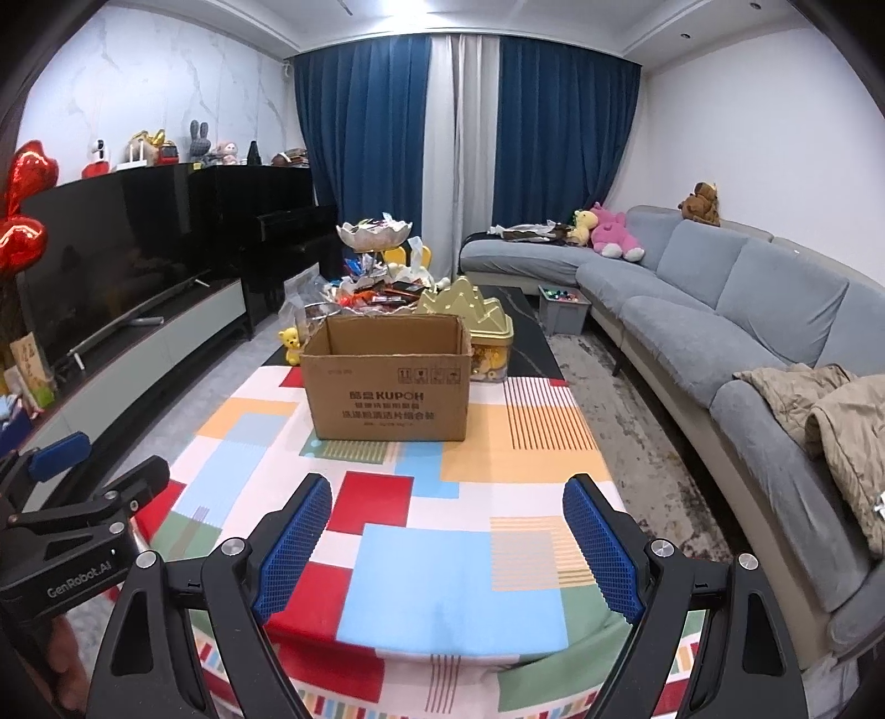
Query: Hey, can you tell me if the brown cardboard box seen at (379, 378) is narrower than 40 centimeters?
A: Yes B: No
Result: A
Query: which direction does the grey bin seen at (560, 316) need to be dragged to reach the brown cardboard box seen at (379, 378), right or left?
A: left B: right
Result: A
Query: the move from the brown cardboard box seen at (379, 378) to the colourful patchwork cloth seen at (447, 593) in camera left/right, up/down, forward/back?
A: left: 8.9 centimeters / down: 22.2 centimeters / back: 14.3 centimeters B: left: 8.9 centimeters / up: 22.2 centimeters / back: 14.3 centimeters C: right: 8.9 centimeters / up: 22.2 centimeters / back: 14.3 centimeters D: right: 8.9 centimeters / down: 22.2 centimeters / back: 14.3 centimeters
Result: D
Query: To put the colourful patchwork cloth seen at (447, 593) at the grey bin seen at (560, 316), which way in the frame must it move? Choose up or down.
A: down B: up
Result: B
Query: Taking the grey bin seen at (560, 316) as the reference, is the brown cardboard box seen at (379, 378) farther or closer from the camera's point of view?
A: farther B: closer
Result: B
